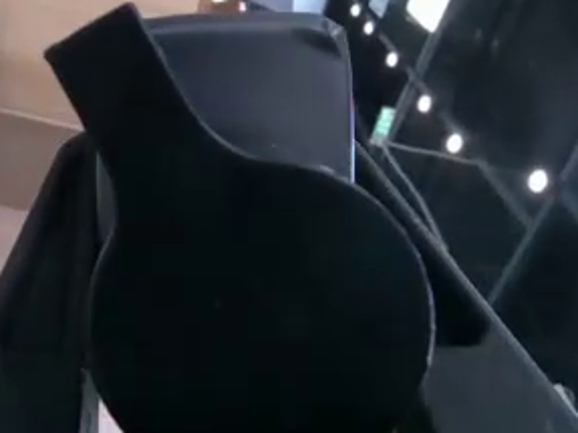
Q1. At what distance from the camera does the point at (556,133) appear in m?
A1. ~4.45 metres

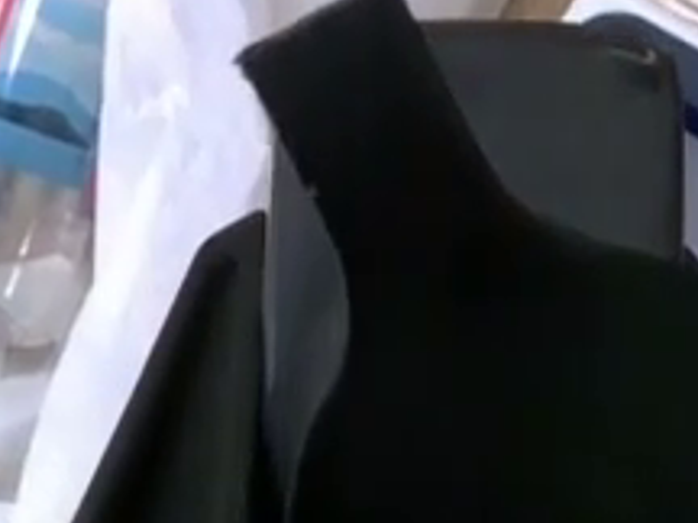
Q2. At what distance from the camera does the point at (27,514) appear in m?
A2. ~0.23 metres

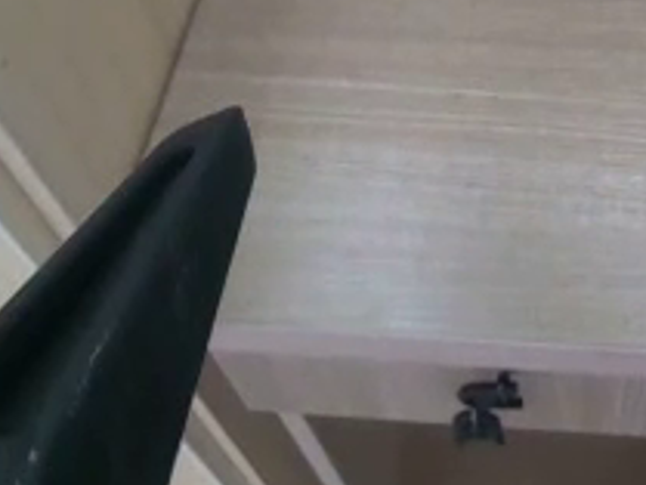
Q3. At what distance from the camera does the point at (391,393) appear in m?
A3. ~0.52 metres

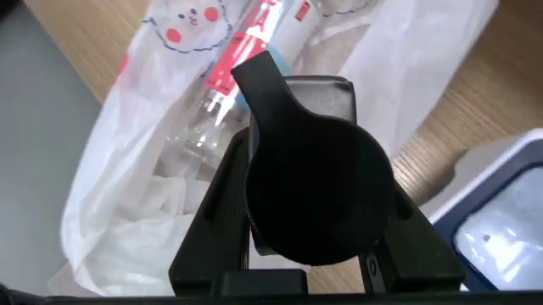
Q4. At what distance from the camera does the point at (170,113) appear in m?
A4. ~0.19 metres

